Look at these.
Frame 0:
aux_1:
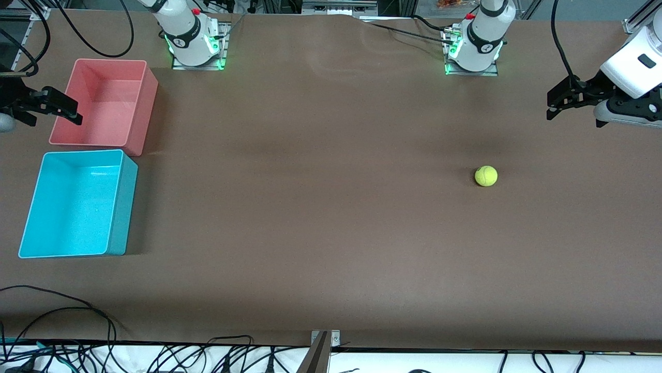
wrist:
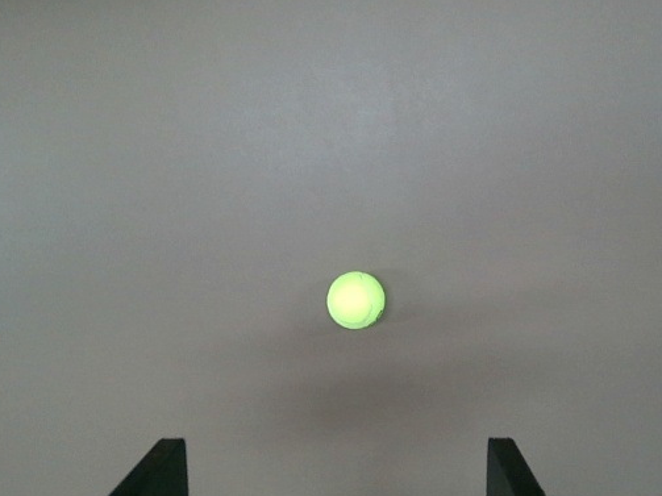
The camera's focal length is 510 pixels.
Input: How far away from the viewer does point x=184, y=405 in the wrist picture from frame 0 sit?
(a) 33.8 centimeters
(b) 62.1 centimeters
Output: (b)
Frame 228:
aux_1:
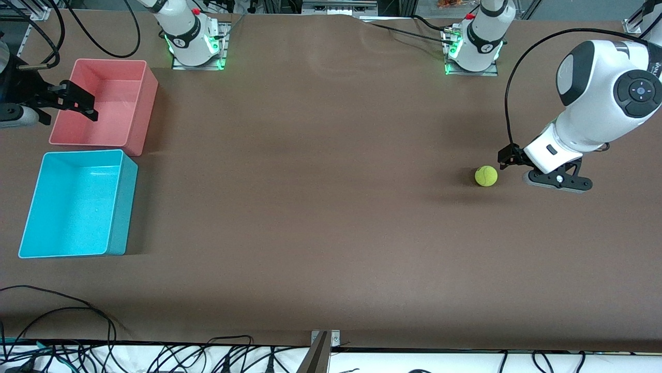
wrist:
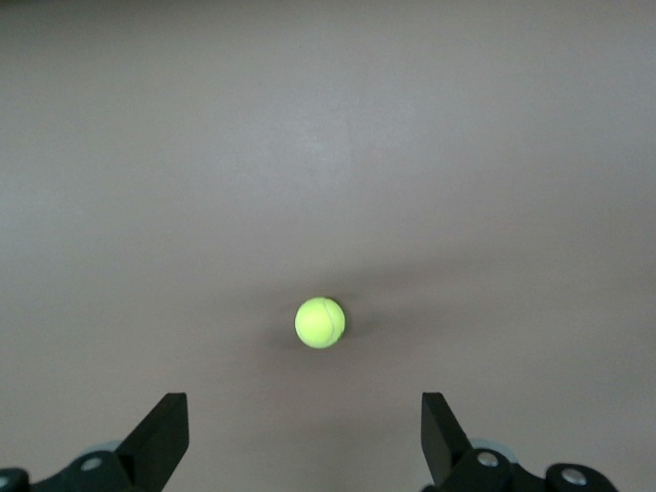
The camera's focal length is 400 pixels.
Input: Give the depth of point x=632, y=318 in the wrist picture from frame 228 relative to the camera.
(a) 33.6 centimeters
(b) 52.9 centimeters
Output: (b)
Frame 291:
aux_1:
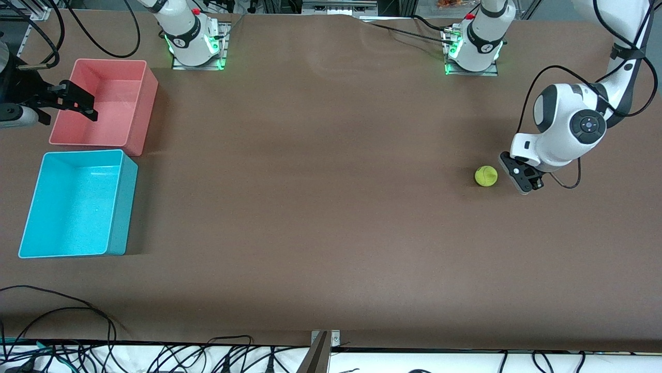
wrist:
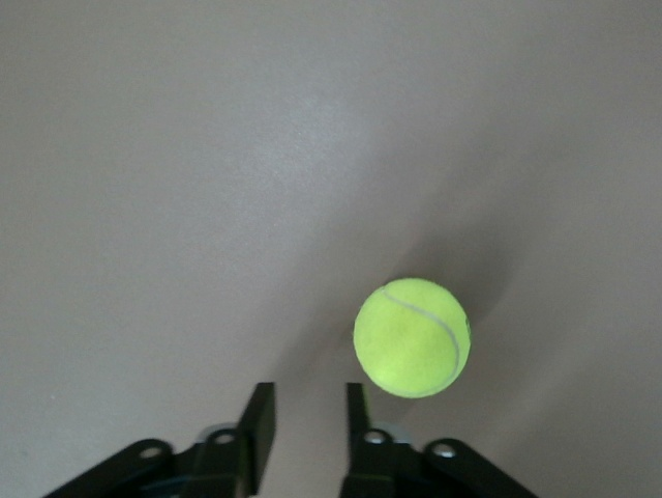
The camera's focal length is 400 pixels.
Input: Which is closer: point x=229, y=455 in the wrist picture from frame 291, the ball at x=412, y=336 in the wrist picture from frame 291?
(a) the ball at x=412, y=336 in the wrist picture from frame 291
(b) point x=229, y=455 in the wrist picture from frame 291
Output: (b)
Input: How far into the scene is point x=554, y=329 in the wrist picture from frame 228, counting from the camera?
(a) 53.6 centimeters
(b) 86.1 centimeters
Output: (a)
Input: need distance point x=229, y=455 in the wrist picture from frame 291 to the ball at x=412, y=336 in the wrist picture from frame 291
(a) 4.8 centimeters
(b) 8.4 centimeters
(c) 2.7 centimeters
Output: (b)
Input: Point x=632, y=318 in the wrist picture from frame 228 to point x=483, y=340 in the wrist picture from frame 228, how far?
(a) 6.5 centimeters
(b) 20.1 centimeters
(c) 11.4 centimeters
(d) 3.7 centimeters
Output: (b)
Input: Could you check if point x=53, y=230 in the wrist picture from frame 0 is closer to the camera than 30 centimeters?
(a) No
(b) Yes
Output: (a)
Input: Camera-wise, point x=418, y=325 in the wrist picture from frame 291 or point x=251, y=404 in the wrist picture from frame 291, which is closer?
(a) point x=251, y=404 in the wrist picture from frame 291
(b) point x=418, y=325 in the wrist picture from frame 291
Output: (a)
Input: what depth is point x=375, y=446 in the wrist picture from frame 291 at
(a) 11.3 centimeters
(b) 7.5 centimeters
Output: (a)
